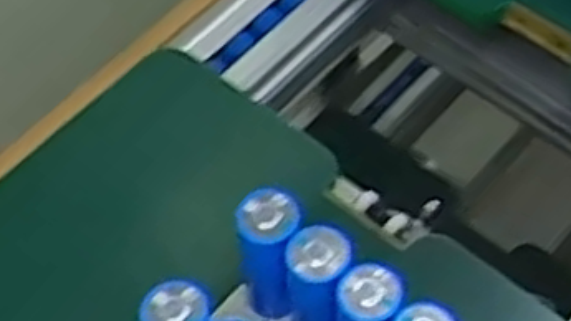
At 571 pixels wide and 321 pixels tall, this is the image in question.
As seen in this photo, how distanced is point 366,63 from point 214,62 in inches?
16.42

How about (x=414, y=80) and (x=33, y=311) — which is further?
(x=414, y=80)

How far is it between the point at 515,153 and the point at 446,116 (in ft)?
0.347

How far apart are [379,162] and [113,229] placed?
1.576 feet

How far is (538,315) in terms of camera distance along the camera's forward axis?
2.713 ft

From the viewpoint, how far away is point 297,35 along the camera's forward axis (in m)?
1.071

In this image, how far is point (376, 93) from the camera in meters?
1.471

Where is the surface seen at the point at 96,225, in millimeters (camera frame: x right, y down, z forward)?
(-165, 57, 981)

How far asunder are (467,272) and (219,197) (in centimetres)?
24.1

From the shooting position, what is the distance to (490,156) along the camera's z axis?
4.814ft

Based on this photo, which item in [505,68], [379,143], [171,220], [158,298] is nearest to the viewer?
[158,298]

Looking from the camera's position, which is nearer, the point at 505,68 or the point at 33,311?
the point at 33,311

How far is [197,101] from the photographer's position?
36.79 inches

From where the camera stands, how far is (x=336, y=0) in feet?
3.395

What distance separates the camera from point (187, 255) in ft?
3.245

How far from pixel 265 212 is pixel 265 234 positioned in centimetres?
1.5

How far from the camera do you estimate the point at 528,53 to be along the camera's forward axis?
3.475 feet

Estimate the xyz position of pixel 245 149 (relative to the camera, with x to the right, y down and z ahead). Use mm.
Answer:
(-34, -9, 941)

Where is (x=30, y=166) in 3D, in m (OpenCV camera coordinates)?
(-0.218, 0.005, 0.963)

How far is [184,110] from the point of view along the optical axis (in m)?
0.937

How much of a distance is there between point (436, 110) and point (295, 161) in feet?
1.717

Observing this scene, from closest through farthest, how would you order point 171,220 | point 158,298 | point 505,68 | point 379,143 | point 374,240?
point 158,298, point 374,240, point 171,220, point 505,68, point 379,143

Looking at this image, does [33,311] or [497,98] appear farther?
[497,98]
